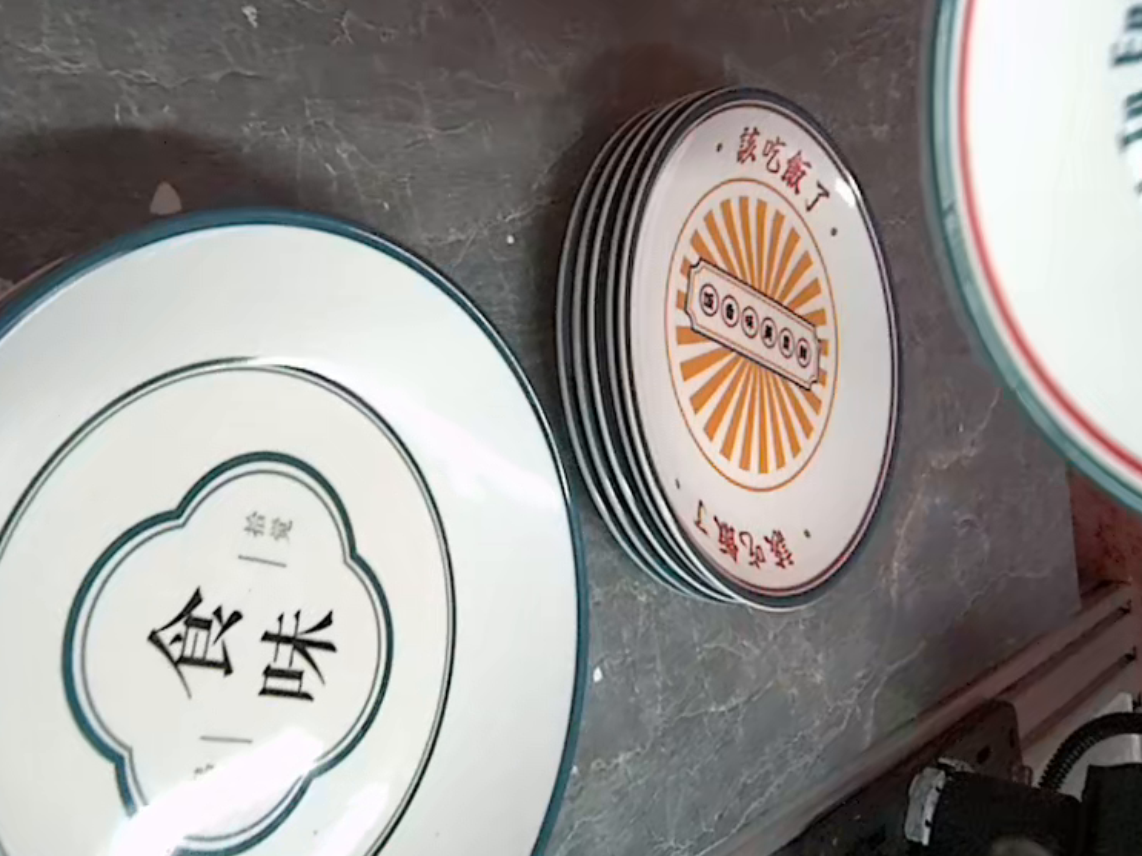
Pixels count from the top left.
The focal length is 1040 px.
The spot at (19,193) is 0.0 centimetres above the work surface.
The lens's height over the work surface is 25.9 centimetres.
